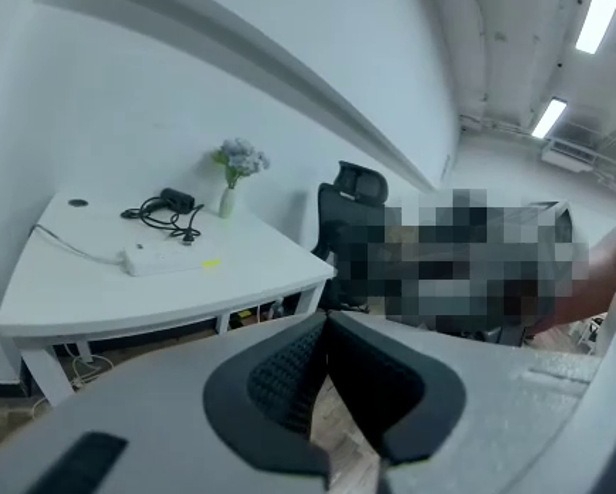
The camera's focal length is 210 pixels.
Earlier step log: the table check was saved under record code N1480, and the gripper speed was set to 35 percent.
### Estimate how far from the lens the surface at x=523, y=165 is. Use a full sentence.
The camera's distance to the surface at x=523, y=165 comes out to 9.9 ft.

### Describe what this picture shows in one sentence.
A gripper with dark jaws is in front of a white table holding a vase of flowers, a white power strip and a black cable, with a black office chair nearby and part of the view pixelated.

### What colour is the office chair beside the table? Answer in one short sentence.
The office chair is black.

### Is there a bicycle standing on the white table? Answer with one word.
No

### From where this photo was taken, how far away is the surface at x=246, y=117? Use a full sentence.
In this image, the depth of the surface at x=246, y=117 is roughly 2.8 ft.

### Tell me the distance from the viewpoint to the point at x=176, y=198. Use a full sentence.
In this image, the depth of the point at x=176, y=198 is roughly 2.4 ft.

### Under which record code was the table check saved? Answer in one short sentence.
The table check was saved under record code N1480.

